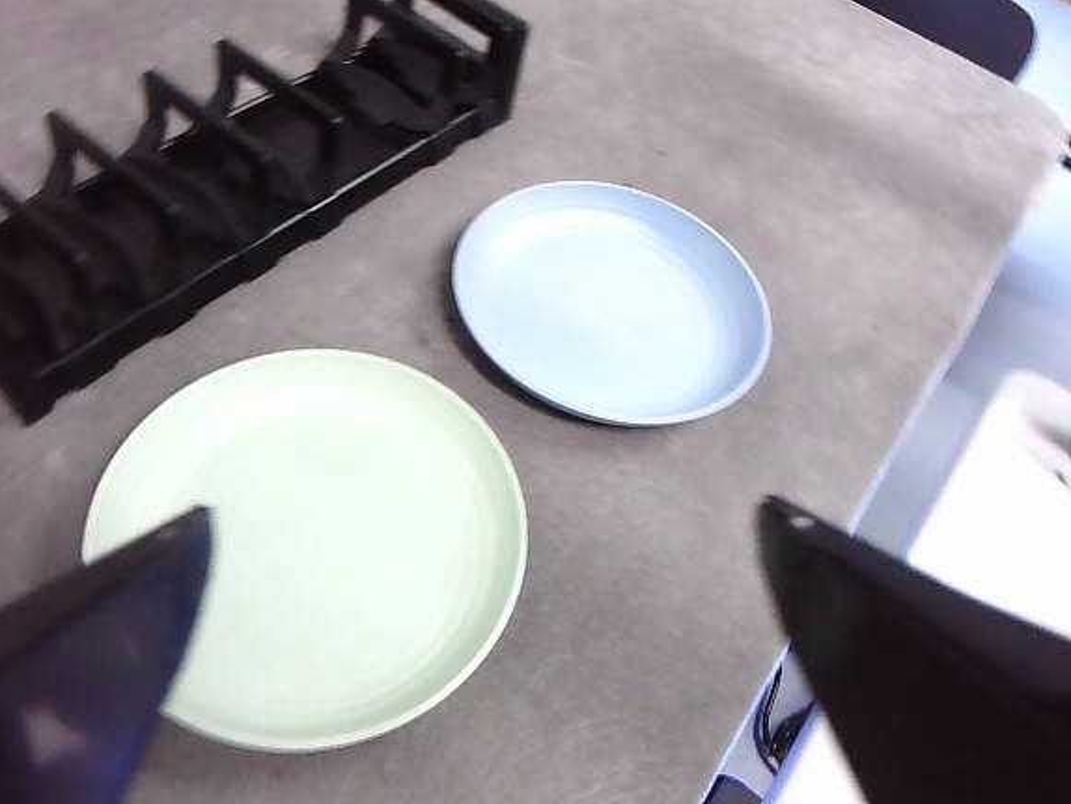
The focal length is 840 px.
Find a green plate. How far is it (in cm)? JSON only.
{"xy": [312, 540], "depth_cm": 41.3}
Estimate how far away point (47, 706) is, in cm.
9.0
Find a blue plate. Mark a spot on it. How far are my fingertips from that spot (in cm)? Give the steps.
Where the fingertips would meet: at (487, 528), depth ≈ 13.3 cm
Blue plate: at (609, 295), depth ≈ 55.4 cm
Ahead = object depth − fingertip depth = 55.4 − 13.3 = 42.1 cm
Right of the fingertips ≈ 7.9 cm
Down from the fingertips ≈ -6.7 cm
Distance = √(ahead² + right² + down²) = √(42.1² + 7.9² + (-6.7)²) = 43.4 cm
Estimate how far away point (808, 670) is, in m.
0.12
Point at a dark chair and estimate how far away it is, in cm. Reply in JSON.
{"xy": [941, 2], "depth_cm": 162.9}
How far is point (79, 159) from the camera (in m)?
0.52
